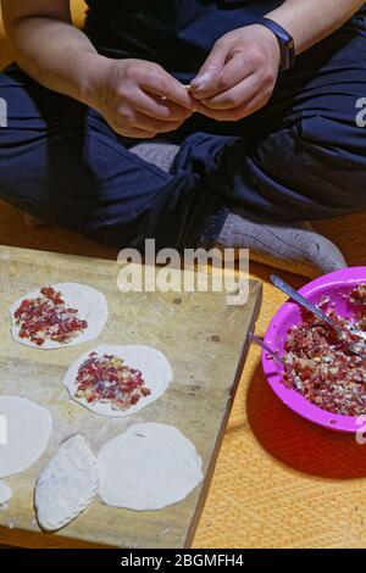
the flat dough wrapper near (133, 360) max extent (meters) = 0.101
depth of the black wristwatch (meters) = 1.161
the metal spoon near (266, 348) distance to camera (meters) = 1.131
